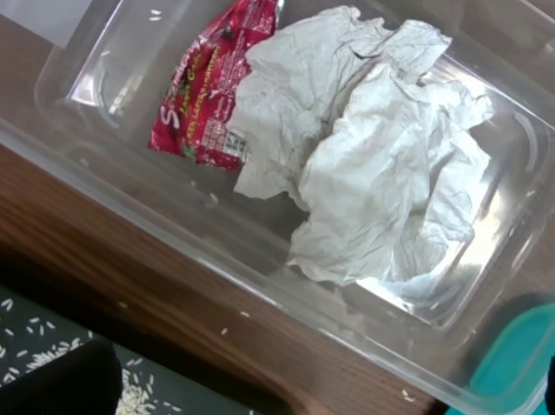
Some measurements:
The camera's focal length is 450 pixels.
Are my fingertips within 4 inches of the red wrapper at (213, 88)?
No
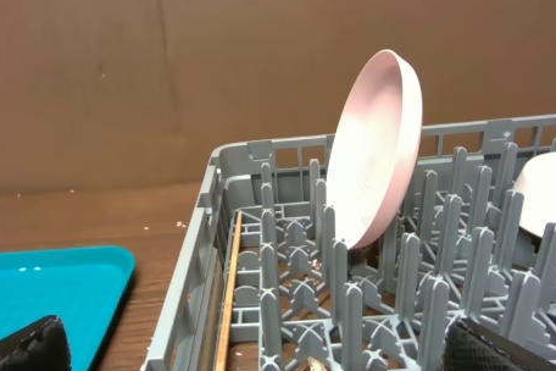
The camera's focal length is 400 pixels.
Are my fingertips within 22 inches of the wooden chopstick at (228, 295)?
Yes
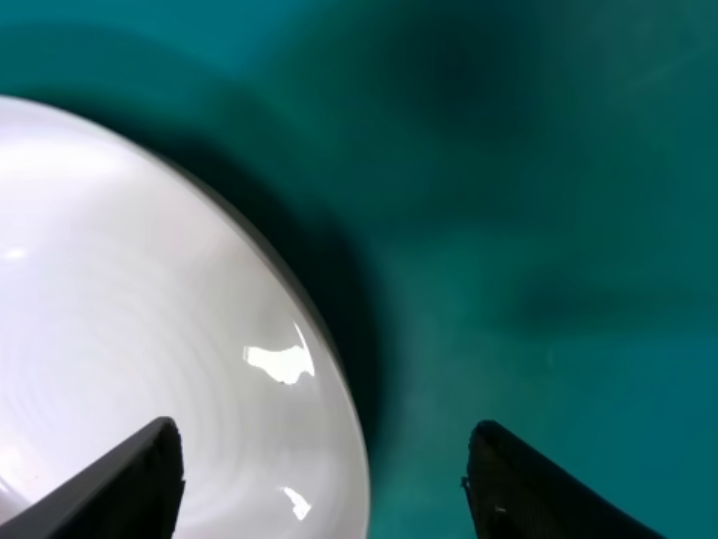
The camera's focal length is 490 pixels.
Are my fingertips within 2 inches of the white plate at (74, 300)?
No
